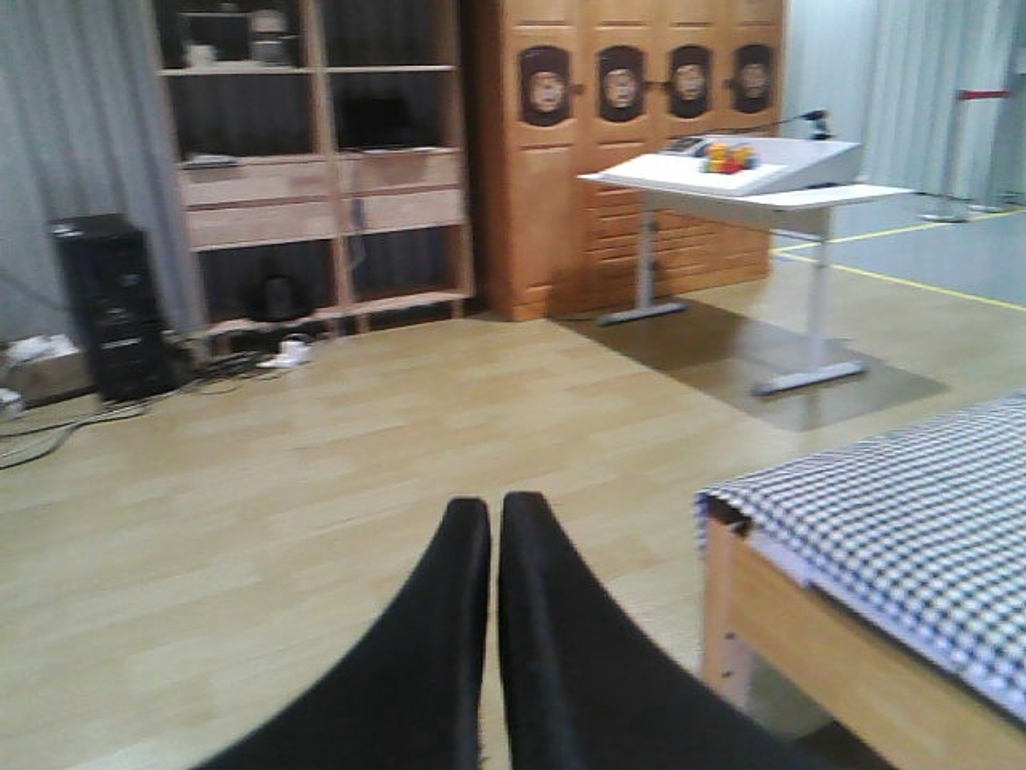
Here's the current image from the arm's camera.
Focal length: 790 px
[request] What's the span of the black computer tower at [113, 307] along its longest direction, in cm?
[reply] 72.6
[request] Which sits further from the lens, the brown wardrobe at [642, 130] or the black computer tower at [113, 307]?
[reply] brown wardrobe
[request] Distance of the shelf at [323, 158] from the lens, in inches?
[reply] 130.4
